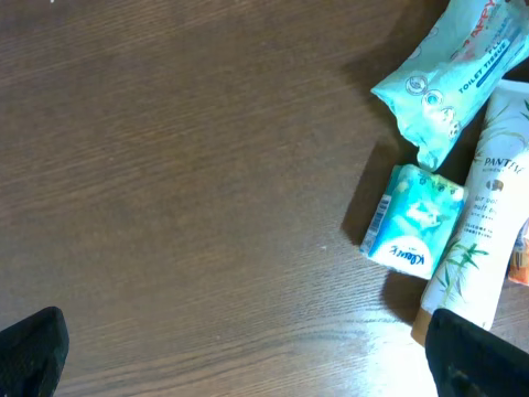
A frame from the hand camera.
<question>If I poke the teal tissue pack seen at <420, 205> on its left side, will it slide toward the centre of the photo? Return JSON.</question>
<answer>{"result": "no"}</answer>
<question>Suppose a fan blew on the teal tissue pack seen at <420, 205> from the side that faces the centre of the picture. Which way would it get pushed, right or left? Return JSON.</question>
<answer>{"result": "right"}</answer>
